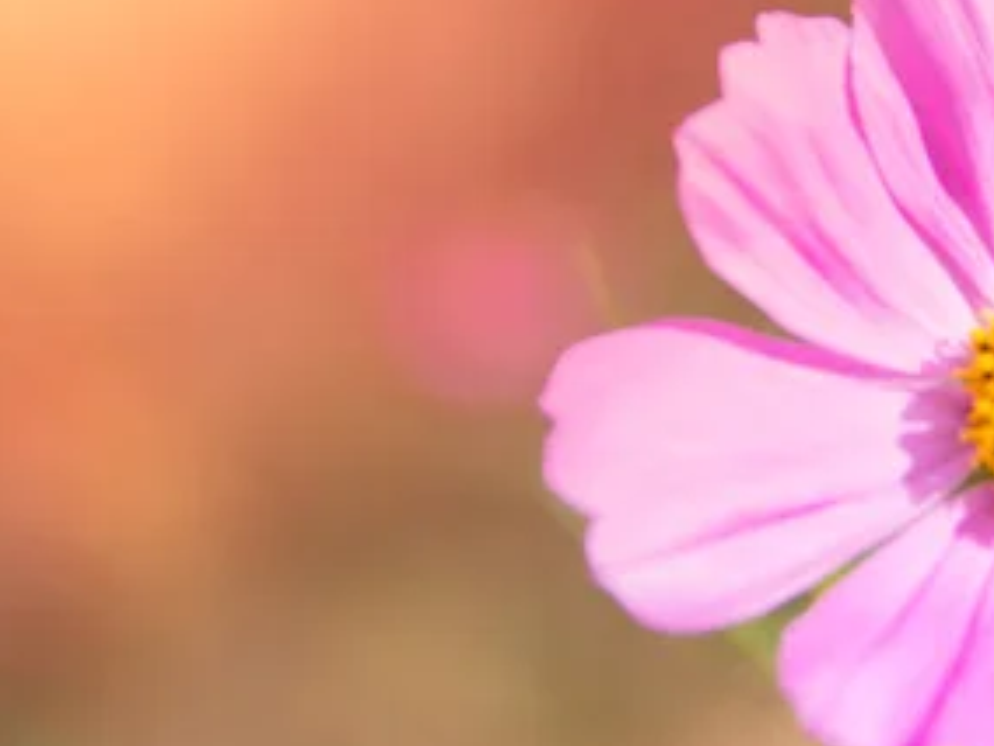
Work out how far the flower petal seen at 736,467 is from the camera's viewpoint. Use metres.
0.211 metres
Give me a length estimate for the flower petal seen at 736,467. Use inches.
1.1 inches
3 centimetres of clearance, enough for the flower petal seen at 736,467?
Yes
